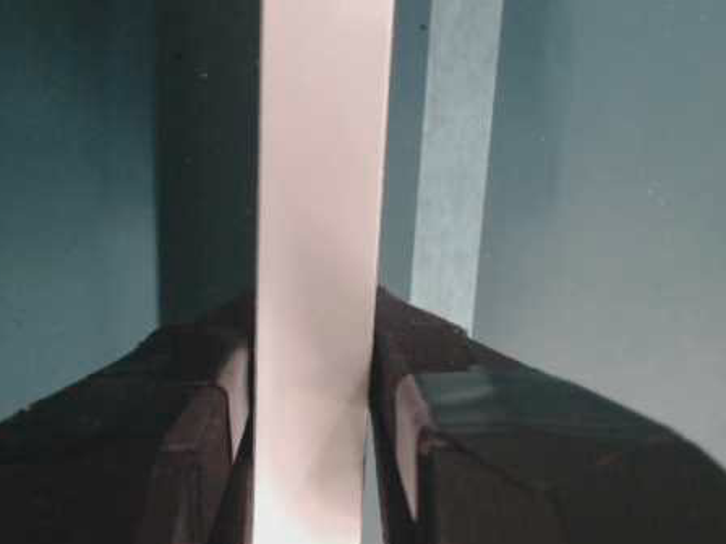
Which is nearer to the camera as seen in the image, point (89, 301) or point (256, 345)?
point (256, 345)

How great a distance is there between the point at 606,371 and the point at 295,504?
8.7 cm

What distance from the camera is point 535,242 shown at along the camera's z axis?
7.55 inches

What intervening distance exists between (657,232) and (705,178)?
1.3cm

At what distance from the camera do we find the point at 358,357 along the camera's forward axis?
131 millimetres

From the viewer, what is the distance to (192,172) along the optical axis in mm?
183

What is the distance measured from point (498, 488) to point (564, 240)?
0.12 metres

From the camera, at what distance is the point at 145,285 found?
0.625ft

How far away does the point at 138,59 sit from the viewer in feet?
0.57

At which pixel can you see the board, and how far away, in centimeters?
[326,138], 12.3 centimeters

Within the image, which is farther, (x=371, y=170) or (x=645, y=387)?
(x=645, y=387)

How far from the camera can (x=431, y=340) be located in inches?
4.91

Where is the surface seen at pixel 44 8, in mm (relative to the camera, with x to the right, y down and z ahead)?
(-54, -44, 172)

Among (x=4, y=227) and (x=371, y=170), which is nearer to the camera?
(x=371, y=170)

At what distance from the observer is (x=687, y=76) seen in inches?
7.12

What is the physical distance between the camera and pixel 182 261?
18.9cm

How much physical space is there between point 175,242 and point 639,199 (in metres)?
0.09

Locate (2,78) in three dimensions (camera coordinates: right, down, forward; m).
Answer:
(-0.062, -0.033, 0.175)
